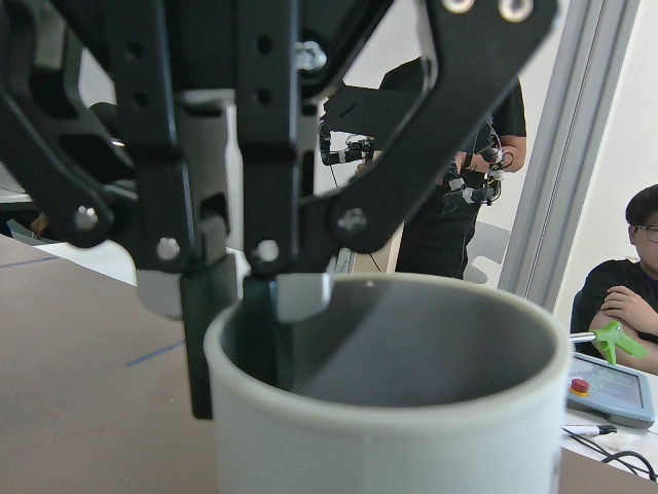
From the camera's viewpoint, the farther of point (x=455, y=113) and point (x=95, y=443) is point (x=95, y=443).
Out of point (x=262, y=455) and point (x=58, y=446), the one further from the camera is point (x=58, y=446).
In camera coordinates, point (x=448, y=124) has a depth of 9.1 cm.
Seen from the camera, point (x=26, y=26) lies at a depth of 10.0 cm.
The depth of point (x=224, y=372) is 9.3 cm.
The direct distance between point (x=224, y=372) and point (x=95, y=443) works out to 41.3 cm.
